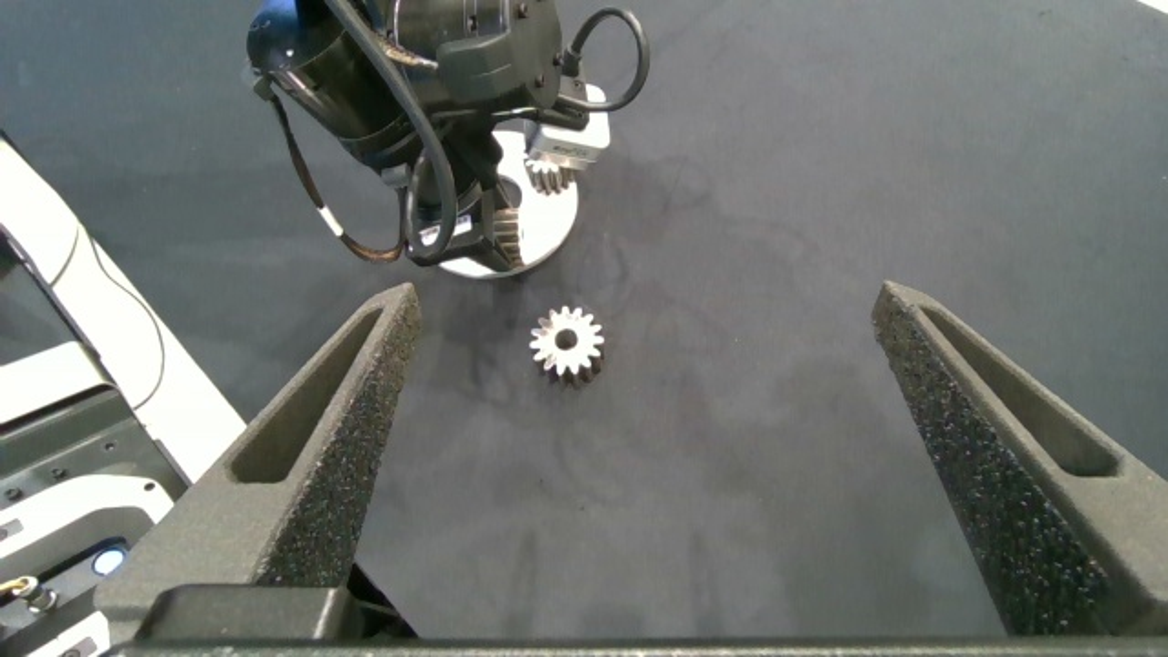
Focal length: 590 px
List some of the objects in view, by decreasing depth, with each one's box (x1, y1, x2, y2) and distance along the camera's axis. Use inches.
1. white round plate: [440, 130, 579, 279], 18.3 in
2. silver metal gear: [529, 307, 604, 383], 16.9 in
3. silver metal gear: [493, 208, 524, 266], 14.8 in

